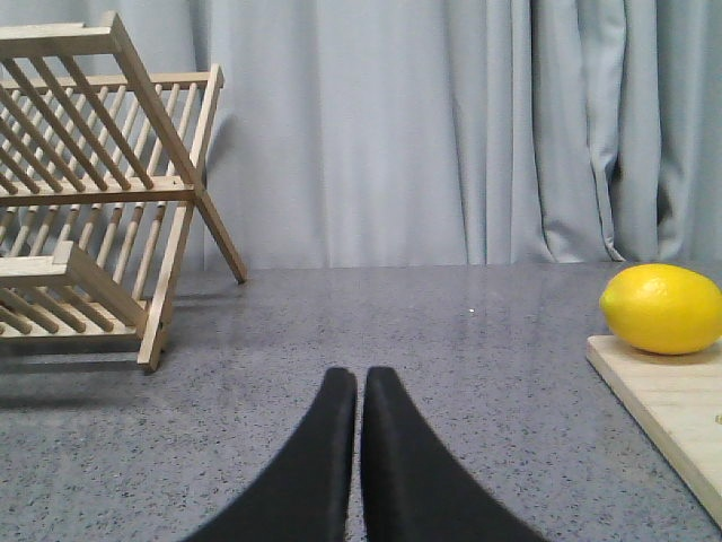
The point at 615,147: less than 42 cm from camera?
no
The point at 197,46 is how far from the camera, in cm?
74.9 cm
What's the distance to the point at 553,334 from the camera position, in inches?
20.0 in
